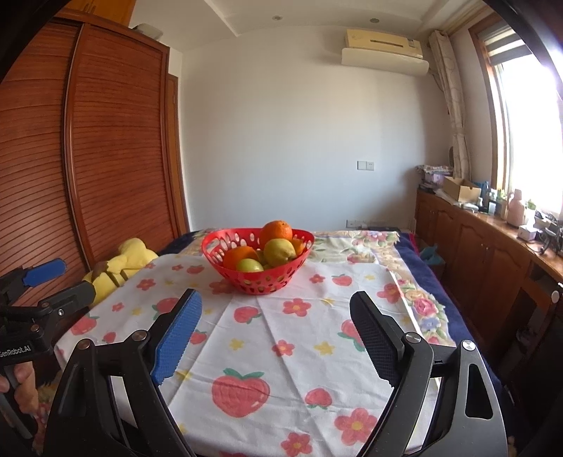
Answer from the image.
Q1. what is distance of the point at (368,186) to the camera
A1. It's about 1.97 m away.

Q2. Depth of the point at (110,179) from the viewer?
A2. Close to 0.79 m.

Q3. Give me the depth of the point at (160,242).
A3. Somewhere near 1.20 m.

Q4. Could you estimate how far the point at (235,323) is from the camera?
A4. The camera is 0.37 m from the point at (235,323).

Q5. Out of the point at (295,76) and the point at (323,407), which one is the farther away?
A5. The point at (295,76), by depth.

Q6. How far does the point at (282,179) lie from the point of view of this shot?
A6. Maybe 2.11 m.

